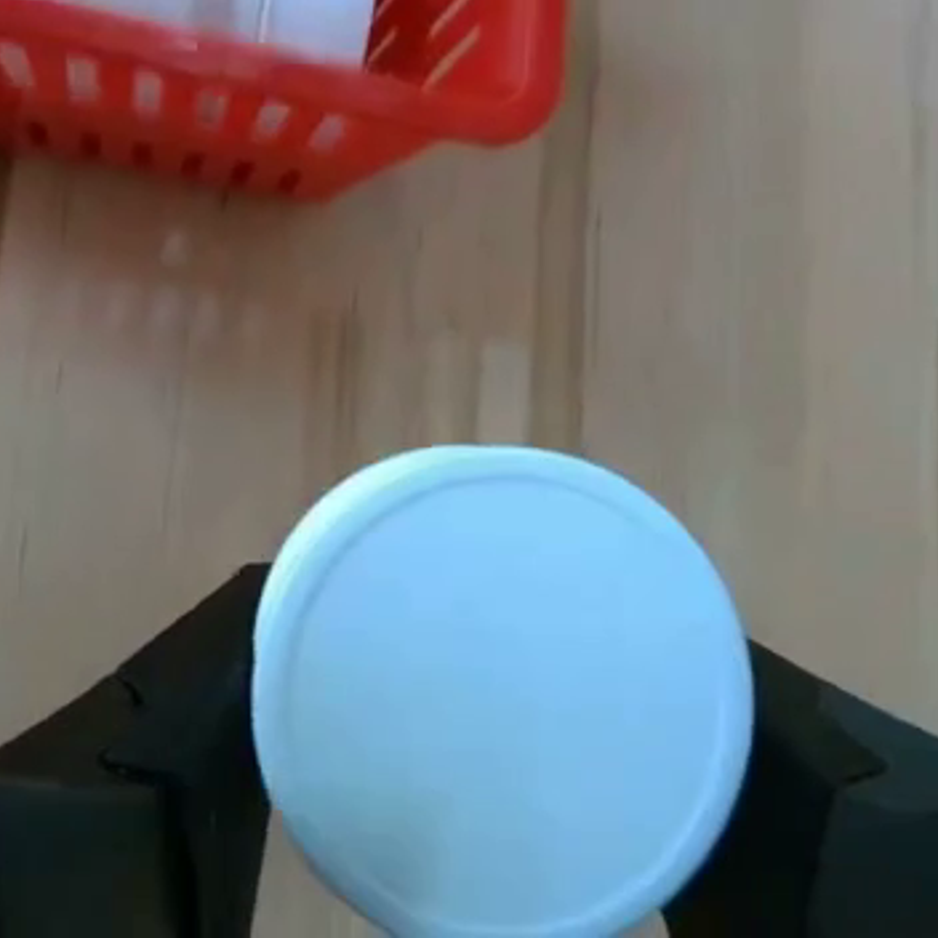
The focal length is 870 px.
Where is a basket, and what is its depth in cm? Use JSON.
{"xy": [14, 70], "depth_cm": 10.0}
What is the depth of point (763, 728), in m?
0.07
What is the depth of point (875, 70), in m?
0.18
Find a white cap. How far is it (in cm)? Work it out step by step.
Position in the image: (502, 696)
Edges: (254, 692), (750, 692)
Size in the image = 750 − 254 = 496 px
Real size ≈ 3.7 cm
Distance from the camera = focal length × real size ÷ size in the image = 870 × 3.7 ÷ 496 = 6.5 cm
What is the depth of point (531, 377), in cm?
15.2
